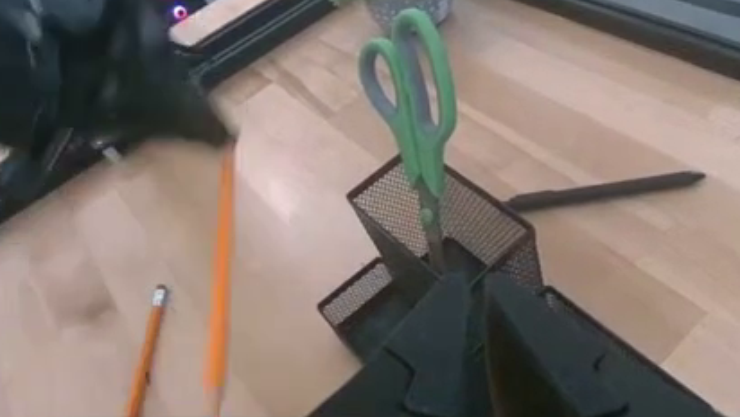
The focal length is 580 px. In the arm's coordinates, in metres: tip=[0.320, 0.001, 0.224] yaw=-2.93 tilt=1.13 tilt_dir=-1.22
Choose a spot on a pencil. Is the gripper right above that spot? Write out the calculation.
Pencil: at (220, 279)
Where the gripper would land: below the image
Gap right in the image ≈ -0.252 m
Gap up in the image ≈ 0.209 m
Image right, in the arm's axes = (cos(yaw), sin(yaw)) = (cos(-2.93), sin(-2.93)) = (-0.978, -0.210)
Image up, in the arm's axes = (-sin(yaw), cos(yaw)) = (0.210, -0.978)
Move = gap right · image right + gap up · image up = -0.252 · (-0.978, -0.210) + 0.209 · (0.210, -0.978) = (0.290, -0.151) m
Target = tip + move = (0.320, 0.001) + (0.290, -0.151) = (0.610, -0.150) m
Length of the move = √(0.290² + (-0.151)²) = 0.327 m
Lined up (within 0.02 m)? 0.327 ≥ 0.02, so no
